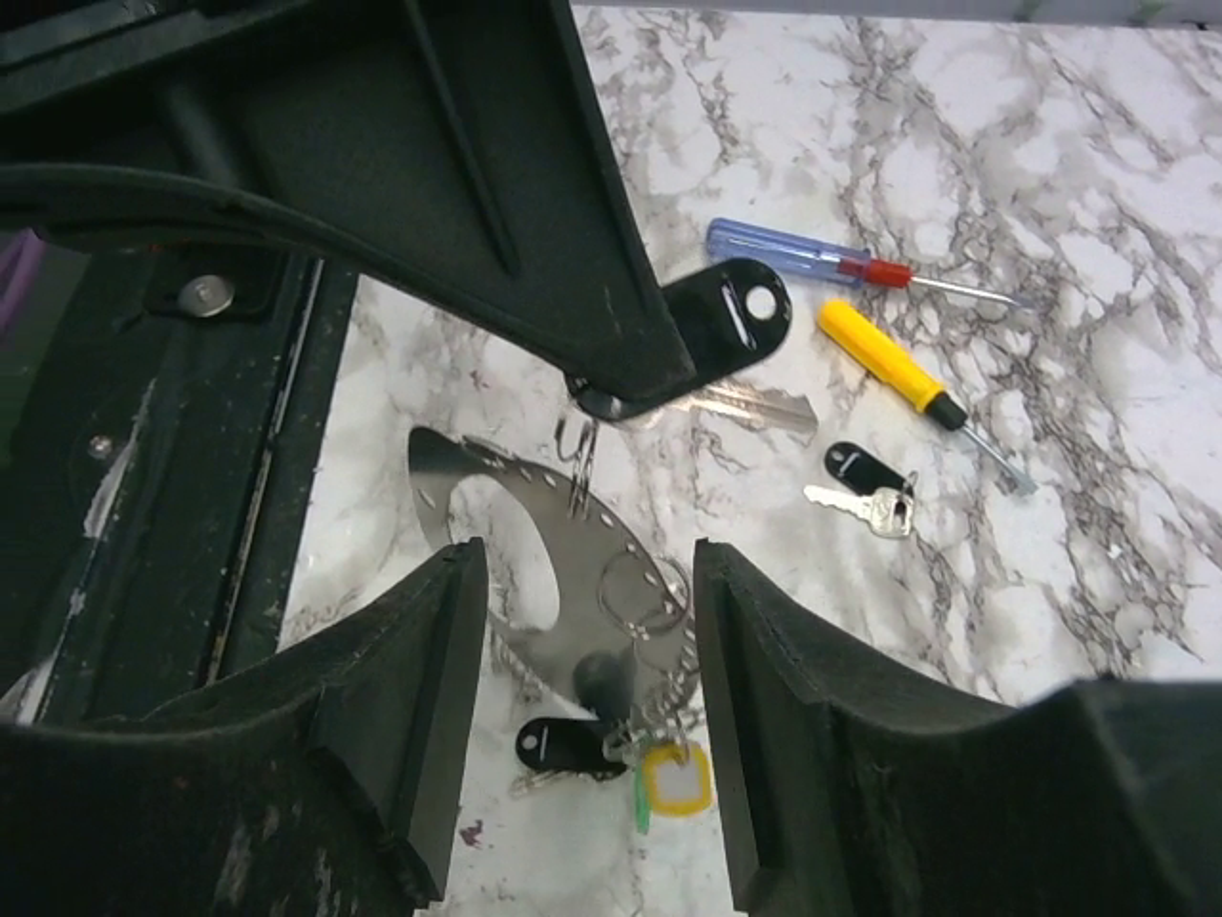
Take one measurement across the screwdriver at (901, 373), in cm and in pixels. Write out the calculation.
Real size ~ 14.6 cm
Edges: (823, 307), (1036, 486)
Size in the image = sqrt((1036 - 823)**2 + (486 - 307)**2) = 278 px
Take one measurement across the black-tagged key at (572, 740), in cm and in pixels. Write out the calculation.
Real size ~ 2.1 cm
Edges: (570, 772), (574, 719)
Size in the image = sqrt((574 - 570)**2 + (772 - 719)**2) = 53 px
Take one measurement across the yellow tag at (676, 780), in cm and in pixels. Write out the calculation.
Real size ~ 2.8 cm
Edges: (674, 745), (679, 817)
Size in the image = sqrt((679 - 674)**2 + (817 - 745)**2) = 72 px
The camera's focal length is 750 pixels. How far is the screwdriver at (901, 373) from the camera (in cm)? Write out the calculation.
Depth = focal length * real size / size in the image = 750 * 14.6 / 278 = 39.4 cm
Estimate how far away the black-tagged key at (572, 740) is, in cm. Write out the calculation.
Depth = focal length * real size / size in the image = 750 * 2.1 / 53 = 29.7 cm
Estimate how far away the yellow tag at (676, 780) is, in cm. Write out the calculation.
Depth = focal length * real size / size in the image = 750 * 2.8 / 72 = 29.2 cm
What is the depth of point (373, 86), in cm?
12.5
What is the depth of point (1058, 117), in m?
0.539
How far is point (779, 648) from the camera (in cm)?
8.9
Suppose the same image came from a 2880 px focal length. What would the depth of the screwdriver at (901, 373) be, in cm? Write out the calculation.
Depth = focal length * real size / size in the image = 2880 * 14.6 / 278 = 151.3 cm
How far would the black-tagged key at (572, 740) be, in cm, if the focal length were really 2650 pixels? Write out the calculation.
Depth = focal length * real size / size in the image = 2650 * 2.1 / 53 = 105.0 cm
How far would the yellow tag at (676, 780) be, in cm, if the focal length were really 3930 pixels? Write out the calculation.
Depth = focal length * real size / size in the image = 3930 * 2.8 / 72 = 152.8 cm
